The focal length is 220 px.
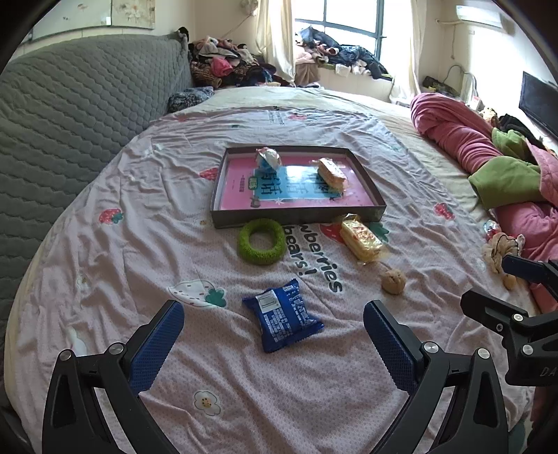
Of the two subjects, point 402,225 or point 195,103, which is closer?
point 402,225

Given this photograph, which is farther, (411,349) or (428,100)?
(428,100)

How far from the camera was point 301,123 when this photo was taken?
654mm

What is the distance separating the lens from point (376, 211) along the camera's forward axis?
1.152ft

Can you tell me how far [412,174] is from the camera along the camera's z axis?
1.624ft

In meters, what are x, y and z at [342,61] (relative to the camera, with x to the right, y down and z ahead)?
(0.864, -2.280, 1.971)

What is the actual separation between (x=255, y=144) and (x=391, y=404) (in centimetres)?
59.4

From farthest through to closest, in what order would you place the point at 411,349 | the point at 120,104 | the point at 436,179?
1. the point at 120,104
2. the point at 436,179
3. the point at 411,349

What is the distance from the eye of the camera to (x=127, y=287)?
0.250m

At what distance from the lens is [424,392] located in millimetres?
41

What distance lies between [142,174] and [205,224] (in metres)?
0.281

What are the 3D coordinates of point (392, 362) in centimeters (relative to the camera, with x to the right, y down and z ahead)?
(5.0, 5.3, 7.2)

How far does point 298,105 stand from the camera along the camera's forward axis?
904 mm

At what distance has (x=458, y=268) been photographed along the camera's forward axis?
0.274 meters

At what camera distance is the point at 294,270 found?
29.1 centimetres

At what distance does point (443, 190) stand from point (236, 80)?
175.4 cm

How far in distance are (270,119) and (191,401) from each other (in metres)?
0.809

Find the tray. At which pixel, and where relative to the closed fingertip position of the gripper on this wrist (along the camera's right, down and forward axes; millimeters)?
(296, 213), offset (34, -76, 214)
